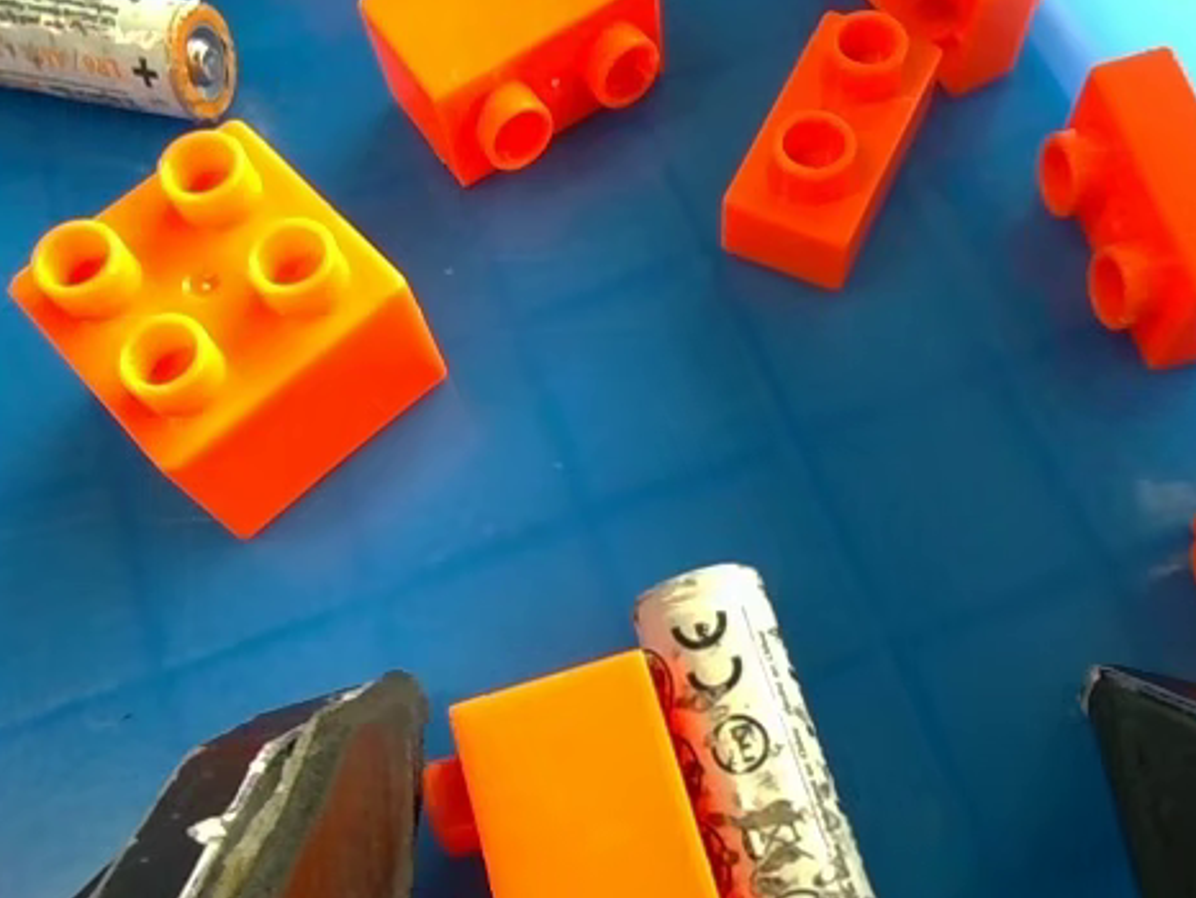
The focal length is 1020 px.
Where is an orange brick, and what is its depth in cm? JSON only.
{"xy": [589, 845], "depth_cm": 8.8}
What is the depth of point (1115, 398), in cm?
11.1
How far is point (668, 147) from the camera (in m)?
0.126
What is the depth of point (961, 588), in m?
0.106
